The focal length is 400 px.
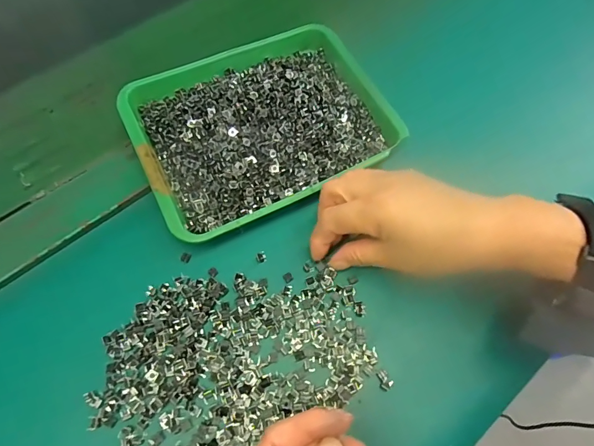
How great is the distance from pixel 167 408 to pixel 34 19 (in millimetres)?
433

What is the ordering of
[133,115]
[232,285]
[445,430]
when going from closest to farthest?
[445,430] < [232,285] < [133,115]

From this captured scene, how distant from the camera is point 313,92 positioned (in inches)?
14.48

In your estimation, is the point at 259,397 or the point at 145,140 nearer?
the point at 259,397

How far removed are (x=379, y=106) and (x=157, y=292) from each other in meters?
0.246

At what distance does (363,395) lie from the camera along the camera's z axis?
26.8 centimetres

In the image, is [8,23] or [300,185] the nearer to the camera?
[300,185]

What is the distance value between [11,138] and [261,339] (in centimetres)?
30.5

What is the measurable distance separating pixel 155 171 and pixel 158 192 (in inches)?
0.77

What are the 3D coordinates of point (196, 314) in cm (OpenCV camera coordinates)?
(-7.3, 6.7, 29.3)

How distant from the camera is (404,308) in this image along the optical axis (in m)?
0.294

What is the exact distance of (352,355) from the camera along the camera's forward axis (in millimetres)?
279

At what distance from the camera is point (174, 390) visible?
269 mm

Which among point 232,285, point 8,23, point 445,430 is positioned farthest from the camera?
point 8,23

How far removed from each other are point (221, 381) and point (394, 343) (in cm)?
12.3

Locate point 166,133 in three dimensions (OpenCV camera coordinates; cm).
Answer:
(-11.3, -7.7, 34.7)

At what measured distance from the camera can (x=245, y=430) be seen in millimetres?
258

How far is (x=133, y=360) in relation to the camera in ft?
0.916

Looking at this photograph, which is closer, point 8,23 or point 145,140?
point 145,140

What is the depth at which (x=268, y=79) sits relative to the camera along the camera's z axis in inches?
14.54

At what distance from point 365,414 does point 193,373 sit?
11.9 centimetres

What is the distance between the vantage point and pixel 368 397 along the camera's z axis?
0.268 meters

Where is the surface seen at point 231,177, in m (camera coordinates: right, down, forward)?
(-0.053, -0.037, 0.329)
